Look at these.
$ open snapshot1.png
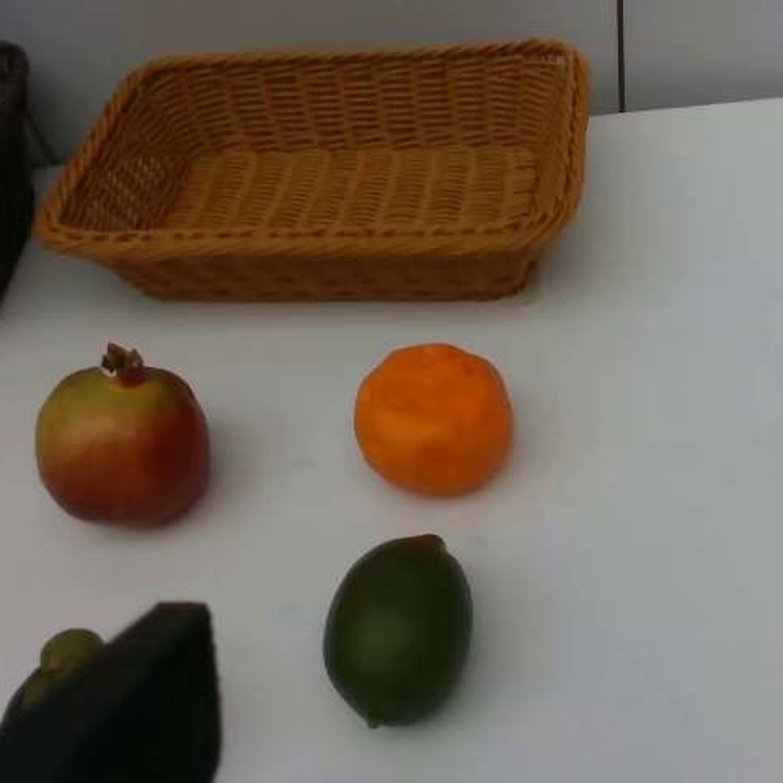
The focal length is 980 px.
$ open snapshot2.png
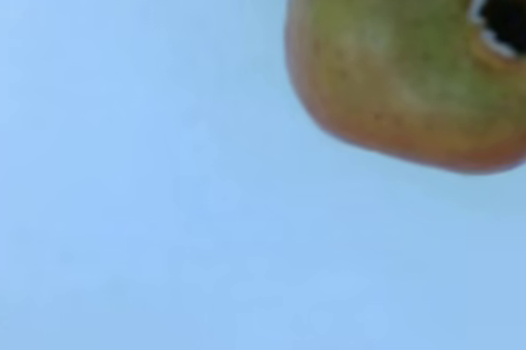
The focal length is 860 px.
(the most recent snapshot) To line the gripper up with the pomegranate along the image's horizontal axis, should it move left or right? Right
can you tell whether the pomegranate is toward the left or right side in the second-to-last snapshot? Left
